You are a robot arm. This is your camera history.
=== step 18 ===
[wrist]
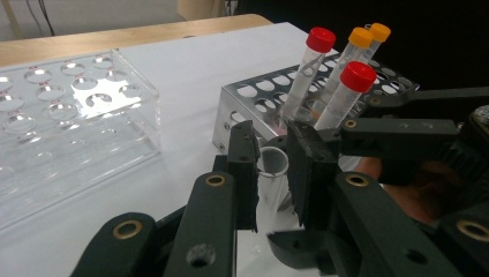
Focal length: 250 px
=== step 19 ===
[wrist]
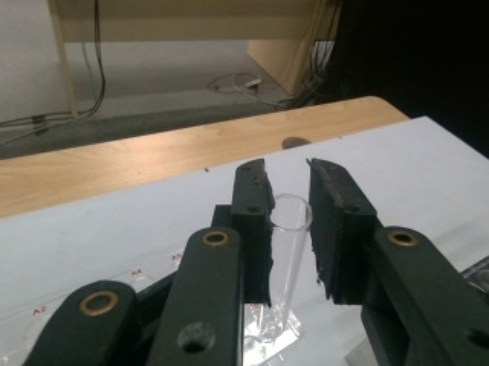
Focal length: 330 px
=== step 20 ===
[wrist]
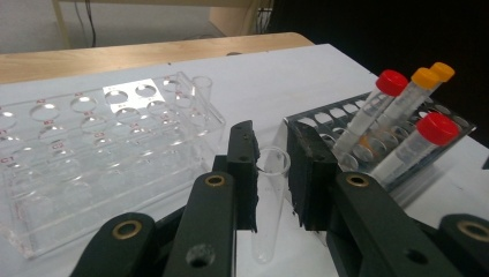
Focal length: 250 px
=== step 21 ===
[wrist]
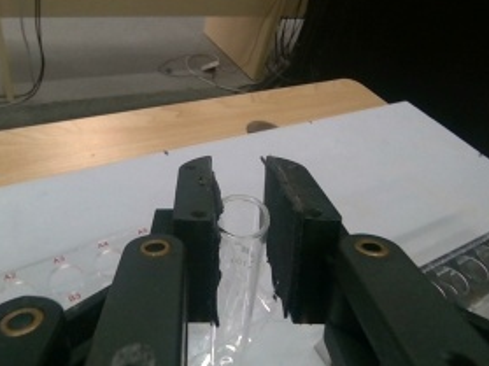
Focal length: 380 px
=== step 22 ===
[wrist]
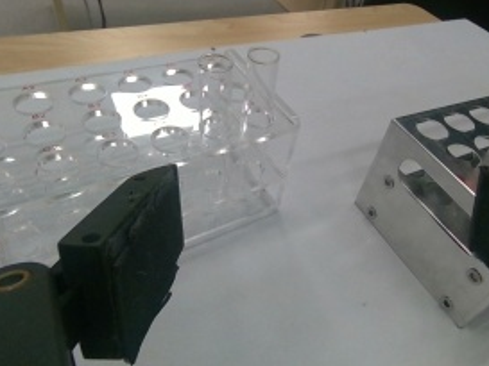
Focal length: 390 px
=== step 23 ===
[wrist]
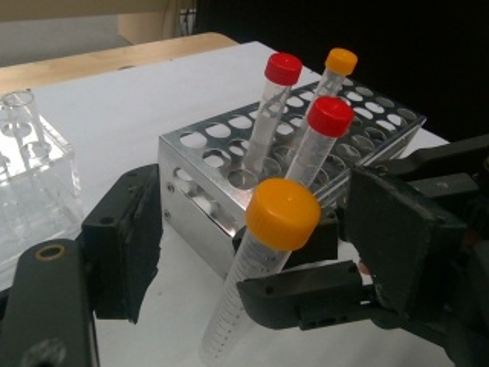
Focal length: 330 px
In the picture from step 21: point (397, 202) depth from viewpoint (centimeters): 41.5
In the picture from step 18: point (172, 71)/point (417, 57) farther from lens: point (417, 57)
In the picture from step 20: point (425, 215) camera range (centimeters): 28.4
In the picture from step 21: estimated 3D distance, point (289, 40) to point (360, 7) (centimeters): 63.0
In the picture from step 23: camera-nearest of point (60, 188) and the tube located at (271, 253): tube located at (271, 253)
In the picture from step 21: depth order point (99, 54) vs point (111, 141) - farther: point (99, 54)
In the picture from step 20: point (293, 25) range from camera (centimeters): 137.0
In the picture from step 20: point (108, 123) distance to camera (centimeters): 18.0
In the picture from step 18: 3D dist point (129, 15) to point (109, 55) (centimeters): 215.8
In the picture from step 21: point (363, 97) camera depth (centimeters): 62.2
